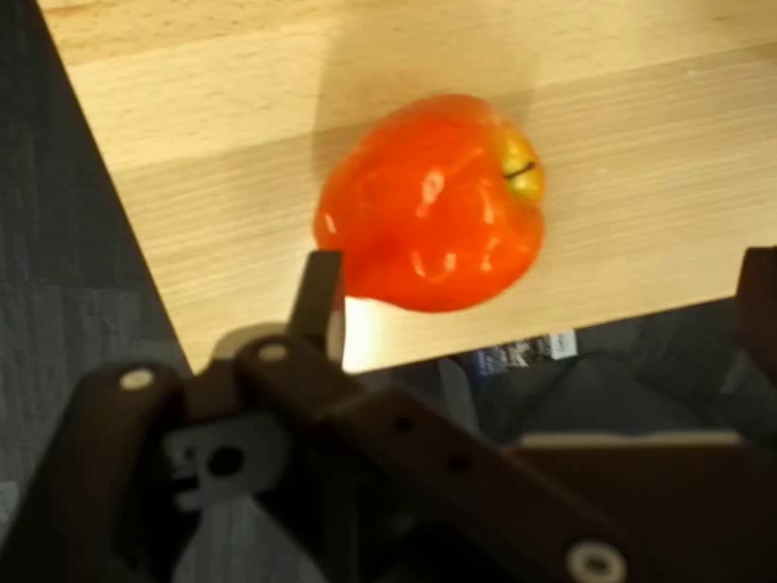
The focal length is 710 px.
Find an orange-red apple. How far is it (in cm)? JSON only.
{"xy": [434, 202], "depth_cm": 22.8}
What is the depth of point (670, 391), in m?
1.588
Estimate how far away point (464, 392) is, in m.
1.336
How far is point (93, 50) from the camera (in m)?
0.257
